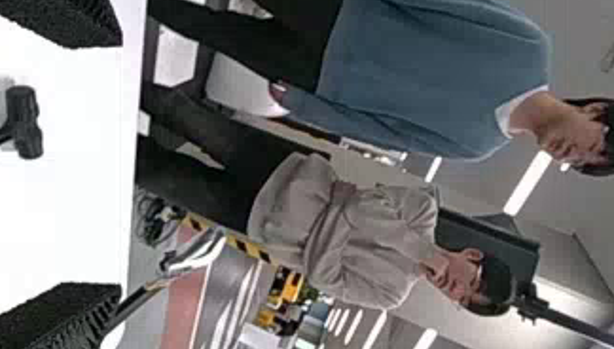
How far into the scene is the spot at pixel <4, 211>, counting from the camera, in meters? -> 0.392 meters
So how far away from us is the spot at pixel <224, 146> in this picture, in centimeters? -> 139.2 centimeters
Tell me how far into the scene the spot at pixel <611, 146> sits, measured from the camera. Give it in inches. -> 44.8 inches
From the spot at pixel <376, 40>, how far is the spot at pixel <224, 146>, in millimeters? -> 596 millimeters
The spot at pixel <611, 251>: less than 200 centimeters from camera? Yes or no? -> no
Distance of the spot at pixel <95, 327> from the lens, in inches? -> 7.0 inches
